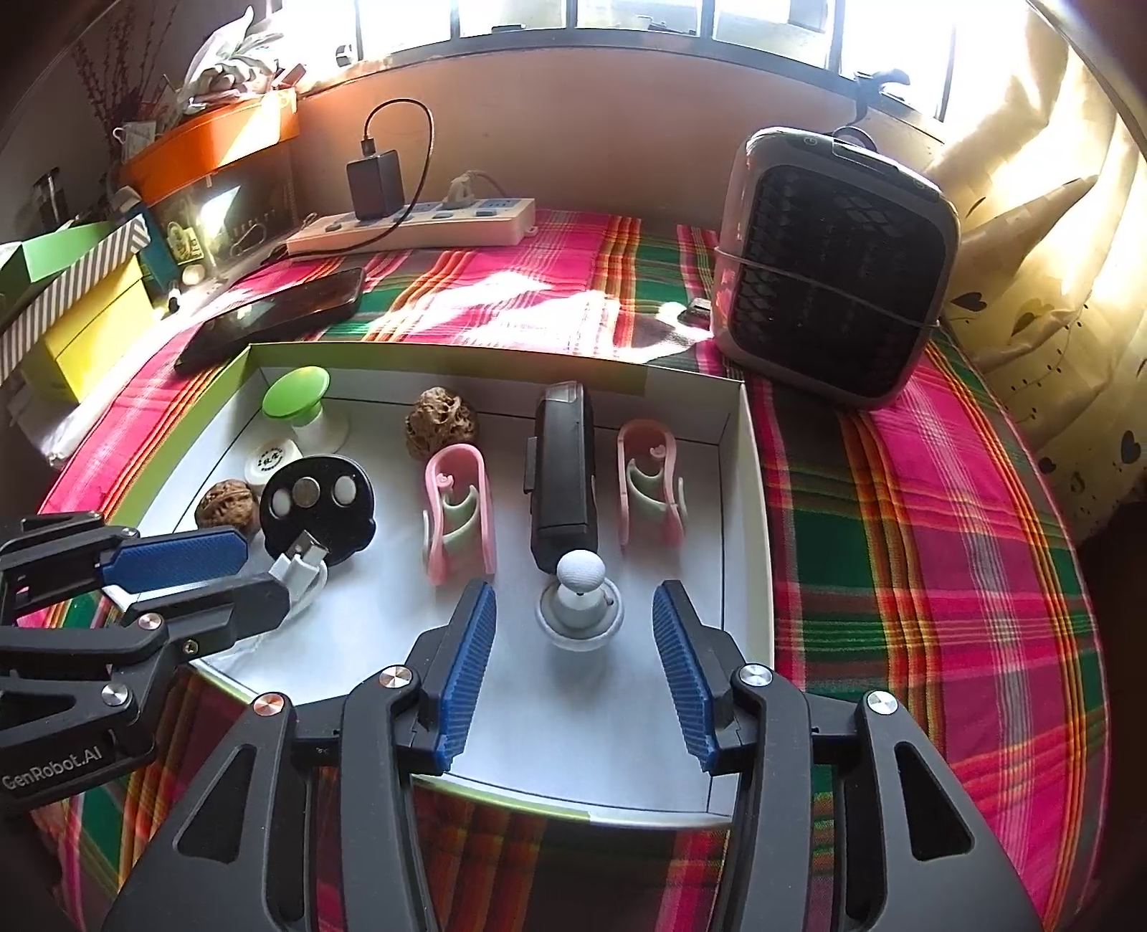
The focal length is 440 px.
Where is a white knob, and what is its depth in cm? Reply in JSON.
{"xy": [579, 571], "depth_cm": 11.0}
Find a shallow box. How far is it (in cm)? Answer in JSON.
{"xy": [579, 735], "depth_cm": 11.0}
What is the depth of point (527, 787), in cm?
10.0
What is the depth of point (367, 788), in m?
0.05
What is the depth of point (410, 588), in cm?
13.8
